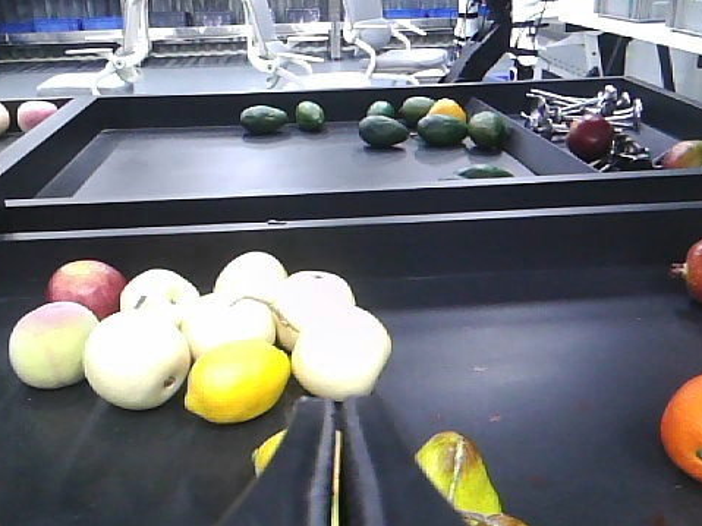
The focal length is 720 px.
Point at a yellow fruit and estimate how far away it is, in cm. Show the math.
Location: (236, 381)
Edges: (188, 381), (286, 381)
Size in the image = 286 - 188 = 98 px
Actual size: about 8.0 cm
Distance from the camera = focal length * actual size / size in the image = 720 * 8.0 / 98 = 58.8 cm
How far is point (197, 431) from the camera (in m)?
0.593
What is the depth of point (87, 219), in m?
0.908
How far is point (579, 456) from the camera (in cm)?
54.9
